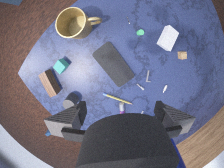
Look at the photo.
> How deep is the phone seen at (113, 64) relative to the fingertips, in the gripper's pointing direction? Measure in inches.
Approximately 8.8in.
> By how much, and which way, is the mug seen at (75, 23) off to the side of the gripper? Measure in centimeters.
13.7cm left or so.
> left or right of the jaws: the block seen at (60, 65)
From what I can see, left.
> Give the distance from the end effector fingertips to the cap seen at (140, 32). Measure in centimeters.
About 24.8cm straight-line.
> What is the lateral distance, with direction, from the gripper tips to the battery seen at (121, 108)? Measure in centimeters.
2.3cm right or so.
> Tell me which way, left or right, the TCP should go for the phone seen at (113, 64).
I'd say left.
